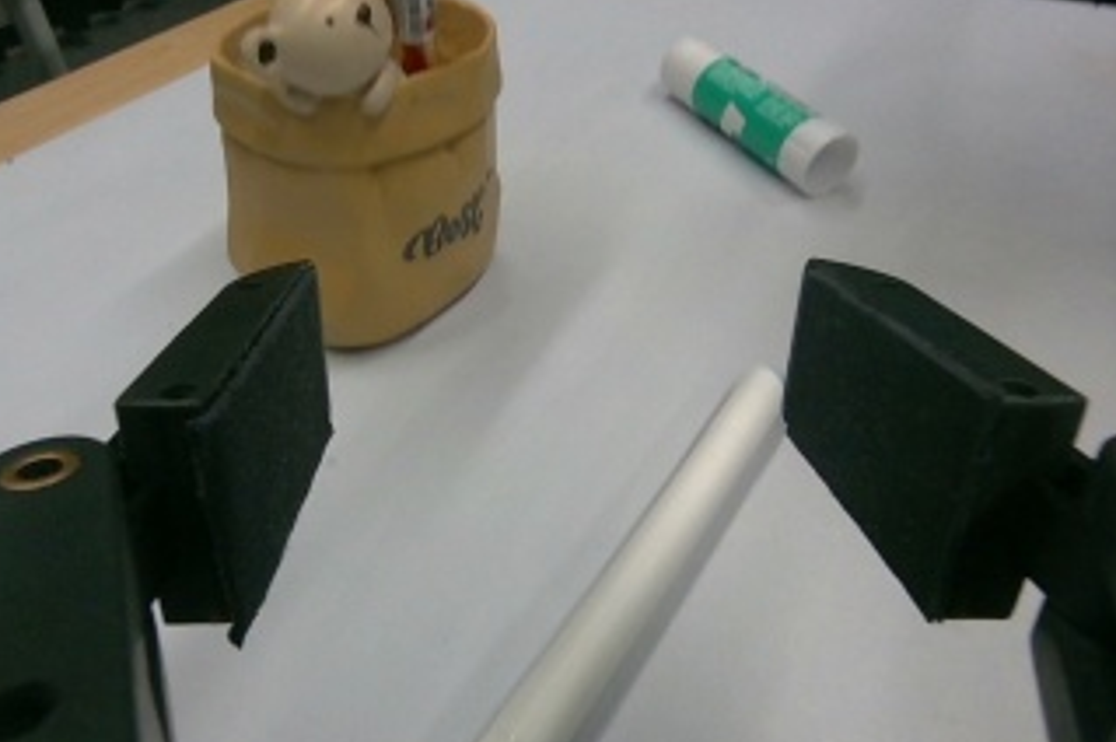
1. How wide should I open the fingers to get around the green-and-white glue stick?
[A] 98 millimetres [B] 197 millimetres [C] 49 millimetres [D] 24 millimetres
D
2. What depth does the camera see the green-and-white glue stick at?
[A] 176 millimetres [B] 288 millimetres
B
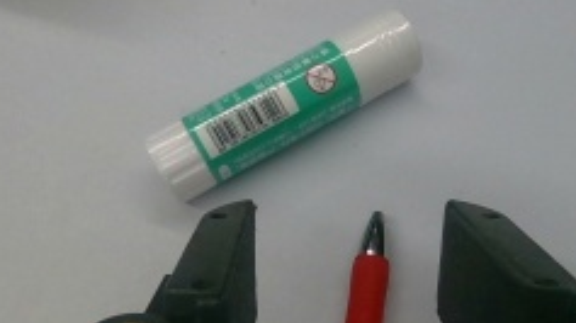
3. What depth does the camera see the pen at?
[A] 249 millimetres [B] 95 millimetres [C] 59 millimetres [D] 154 millimetres
D
